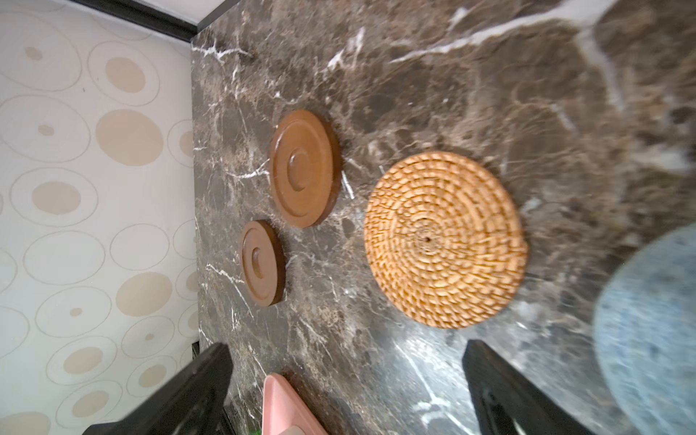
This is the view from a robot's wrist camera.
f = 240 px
How wide is the round tan rattan coaster at column 446, row 247 from the gripper's point of view? 10.3 cm
Find the distance between the round tan rattan coaster at column 446, row 247 and the camera. 15.2 cm
